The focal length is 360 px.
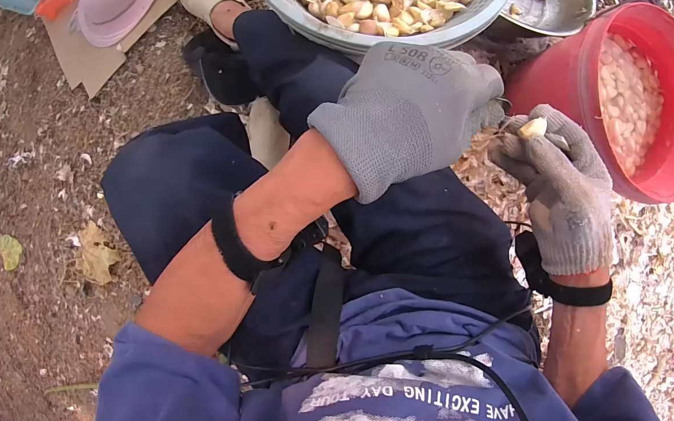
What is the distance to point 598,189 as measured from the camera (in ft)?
0.800

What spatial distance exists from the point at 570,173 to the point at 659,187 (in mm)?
373

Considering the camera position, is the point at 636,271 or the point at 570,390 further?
the point at 636,271

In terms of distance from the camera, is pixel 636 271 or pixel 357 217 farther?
pixel 636 271

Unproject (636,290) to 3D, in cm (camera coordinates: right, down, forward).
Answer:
(88.0, 21.0, 75.1)

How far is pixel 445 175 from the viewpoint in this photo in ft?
1.346

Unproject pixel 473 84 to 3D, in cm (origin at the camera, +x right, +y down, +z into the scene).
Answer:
(8.2, -8.1, 20.1)

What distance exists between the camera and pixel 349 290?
1.283ft

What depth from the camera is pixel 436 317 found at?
347mm

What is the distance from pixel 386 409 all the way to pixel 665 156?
644 millimetres

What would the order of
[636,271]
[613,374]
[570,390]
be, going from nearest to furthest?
[613,374] → [570,390] → [636,271]

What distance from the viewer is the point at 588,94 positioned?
354mm

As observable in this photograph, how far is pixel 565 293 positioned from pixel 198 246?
1.052 ft

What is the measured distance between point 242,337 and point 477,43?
2.277ft

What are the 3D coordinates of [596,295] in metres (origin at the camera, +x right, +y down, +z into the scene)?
(0.240, 0.073, 0.259)

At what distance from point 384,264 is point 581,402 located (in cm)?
27.6

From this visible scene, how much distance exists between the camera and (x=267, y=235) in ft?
0.753

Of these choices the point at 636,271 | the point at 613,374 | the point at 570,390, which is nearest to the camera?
the point at 613,374

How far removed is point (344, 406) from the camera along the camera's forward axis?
0.708 ft

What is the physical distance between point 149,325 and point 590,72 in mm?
552

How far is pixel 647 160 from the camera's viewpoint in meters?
0.457

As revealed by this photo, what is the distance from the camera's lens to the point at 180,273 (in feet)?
0.777
